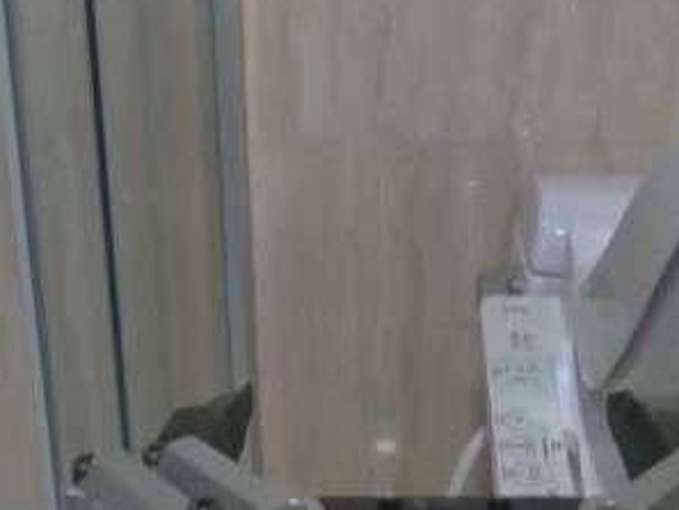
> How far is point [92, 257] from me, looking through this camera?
0.710 metres
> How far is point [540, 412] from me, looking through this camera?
0.702 metres
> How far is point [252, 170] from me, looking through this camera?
1.067 metres
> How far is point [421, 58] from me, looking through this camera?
0.991 metres
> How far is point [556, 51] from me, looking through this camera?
0.968 metres
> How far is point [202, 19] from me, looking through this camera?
0.984 metres
